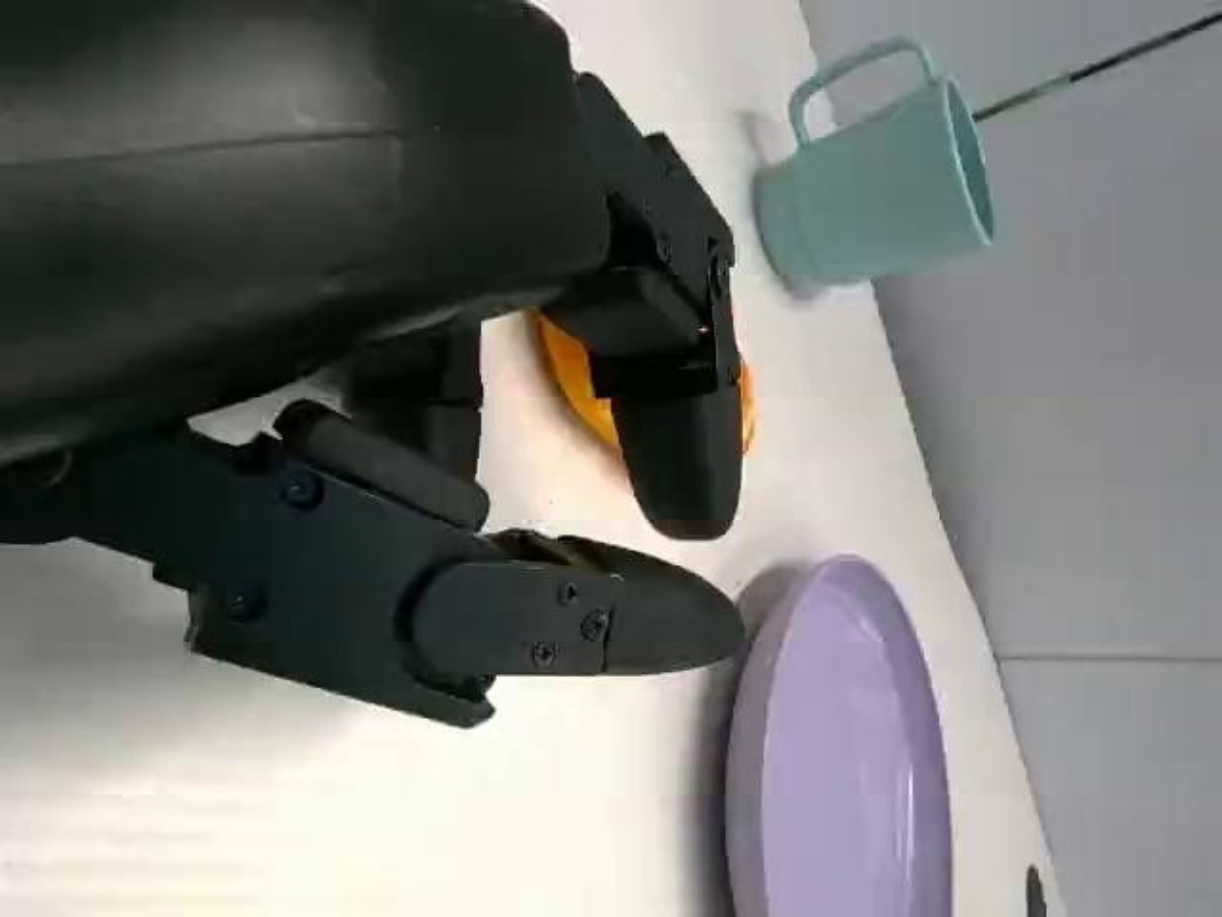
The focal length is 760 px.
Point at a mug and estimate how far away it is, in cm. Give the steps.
Position in the image: (875, 199)
Edge pixels: (756, 196), (977, 134)
Size in the image = √((977 − 756)² + (196 − 134)²) = 230 px
Real size ≈ 10.5 cm
Depth = focal length × real size / size in the image = 760 × 10.5 / 230 = 34.7 cm
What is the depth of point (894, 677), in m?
0.366
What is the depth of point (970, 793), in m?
0.486
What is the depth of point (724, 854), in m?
0.255
